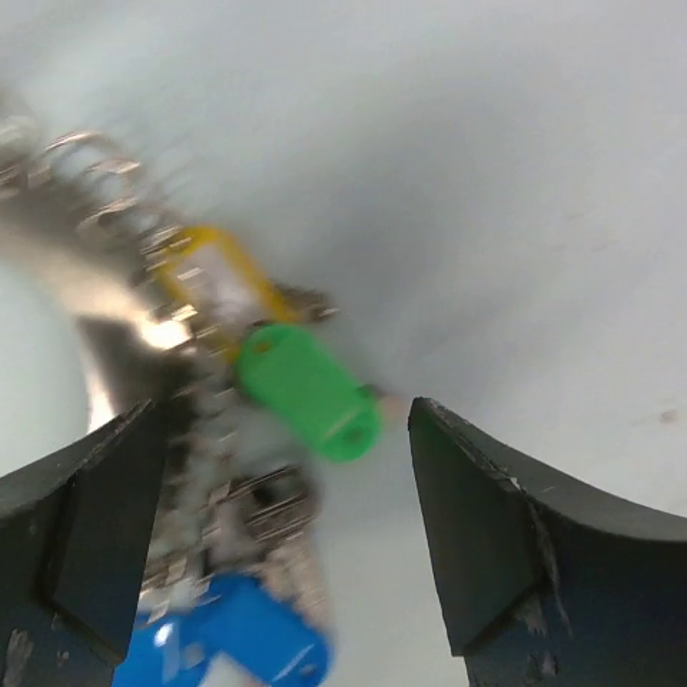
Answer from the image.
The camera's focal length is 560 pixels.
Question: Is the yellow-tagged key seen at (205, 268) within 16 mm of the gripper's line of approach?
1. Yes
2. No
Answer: 2

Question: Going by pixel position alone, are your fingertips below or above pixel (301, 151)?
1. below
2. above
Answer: 1

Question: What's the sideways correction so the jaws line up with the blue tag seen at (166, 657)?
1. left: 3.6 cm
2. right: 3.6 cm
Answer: 1

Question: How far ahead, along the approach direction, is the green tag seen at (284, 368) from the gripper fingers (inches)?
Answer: 0.6 in

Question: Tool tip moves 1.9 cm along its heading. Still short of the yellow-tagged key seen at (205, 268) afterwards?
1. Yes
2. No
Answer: 1

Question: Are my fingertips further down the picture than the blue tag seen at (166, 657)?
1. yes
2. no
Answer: 2

